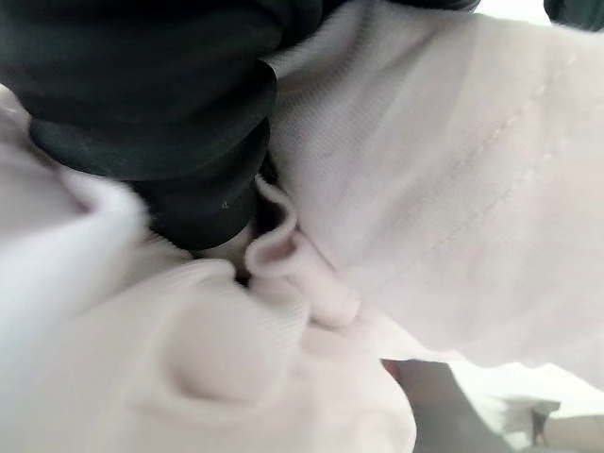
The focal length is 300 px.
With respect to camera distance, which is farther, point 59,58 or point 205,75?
point 205,75

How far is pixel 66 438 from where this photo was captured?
0.074 meters

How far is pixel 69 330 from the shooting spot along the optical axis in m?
0.073

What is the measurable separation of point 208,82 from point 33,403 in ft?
0.273

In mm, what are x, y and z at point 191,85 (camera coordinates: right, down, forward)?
(-20, -32, 61)

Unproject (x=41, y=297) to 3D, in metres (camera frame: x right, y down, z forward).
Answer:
(-0.058, 0.014, 0.070)

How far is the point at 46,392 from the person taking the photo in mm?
69

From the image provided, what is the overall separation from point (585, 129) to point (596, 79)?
0.50 inches

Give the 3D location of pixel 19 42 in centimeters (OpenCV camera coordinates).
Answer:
(-3.7, -2.7, 3.9)

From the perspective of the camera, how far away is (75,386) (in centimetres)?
7.1

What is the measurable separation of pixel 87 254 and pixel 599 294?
0.438ft

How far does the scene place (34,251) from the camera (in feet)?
0.229

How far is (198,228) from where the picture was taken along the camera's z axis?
0.072 metres

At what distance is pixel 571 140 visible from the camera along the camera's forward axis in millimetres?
75

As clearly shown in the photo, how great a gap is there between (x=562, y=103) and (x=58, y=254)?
130mm

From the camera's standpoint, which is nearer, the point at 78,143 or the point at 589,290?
the point at 78,143

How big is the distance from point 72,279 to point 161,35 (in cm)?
6.3

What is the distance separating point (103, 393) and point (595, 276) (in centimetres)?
13.0

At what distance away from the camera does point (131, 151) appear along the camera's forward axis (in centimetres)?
5.4

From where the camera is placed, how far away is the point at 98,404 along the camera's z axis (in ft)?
0.241
